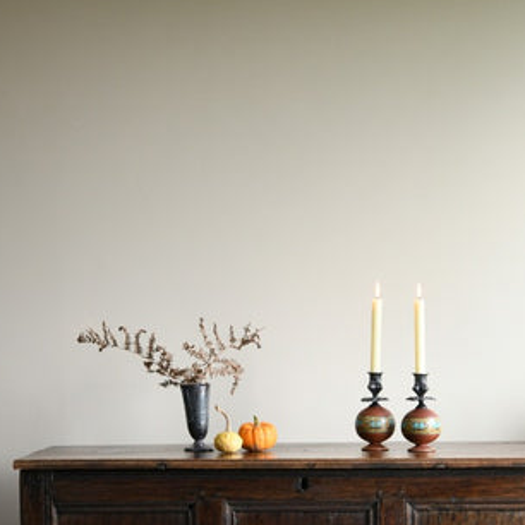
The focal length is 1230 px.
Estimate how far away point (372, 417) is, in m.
3.477
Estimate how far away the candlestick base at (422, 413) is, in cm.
341.4
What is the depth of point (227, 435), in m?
3.396
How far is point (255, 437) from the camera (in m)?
3.408
